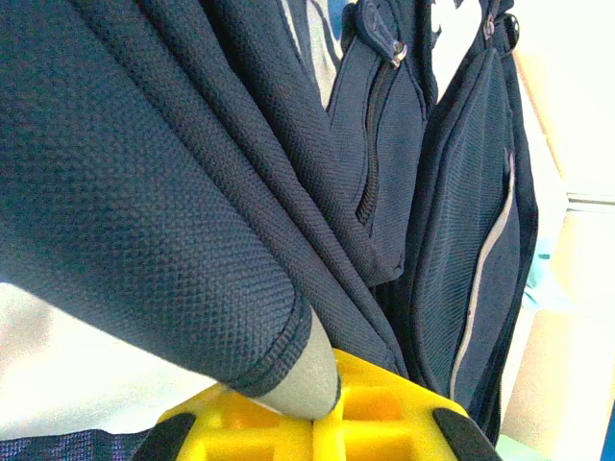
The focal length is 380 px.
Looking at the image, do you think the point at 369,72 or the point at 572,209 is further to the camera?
the point at 572,209

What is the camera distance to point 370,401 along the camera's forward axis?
0.072 metres

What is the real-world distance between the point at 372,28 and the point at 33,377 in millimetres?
223

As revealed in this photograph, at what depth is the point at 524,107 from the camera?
1.691 feet

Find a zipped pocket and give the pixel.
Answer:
(384, 164)

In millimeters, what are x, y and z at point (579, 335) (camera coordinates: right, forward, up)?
(491, 675, -191)

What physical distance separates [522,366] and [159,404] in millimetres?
716

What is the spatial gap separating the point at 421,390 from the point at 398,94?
0.533 ft

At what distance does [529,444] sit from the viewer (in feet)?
2.157

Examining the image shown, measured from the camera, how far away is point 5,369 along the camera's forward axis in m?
0.161

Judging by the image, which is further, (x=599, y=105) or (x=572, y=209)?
(x=572, y=209)

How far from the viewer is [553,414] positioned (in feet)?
2.147

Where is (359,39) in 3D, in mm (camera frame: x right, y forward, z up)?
(25, 178, 90)

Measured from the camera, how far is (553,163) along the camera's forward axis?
0.636 meters

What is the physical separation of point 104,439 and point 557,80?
635 millimetres

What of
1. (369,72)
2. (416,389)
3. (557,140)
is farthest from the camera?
(557,140)

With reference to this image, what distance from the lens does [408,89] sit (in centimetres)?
20.3

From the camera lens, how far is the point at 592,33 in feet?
1.428
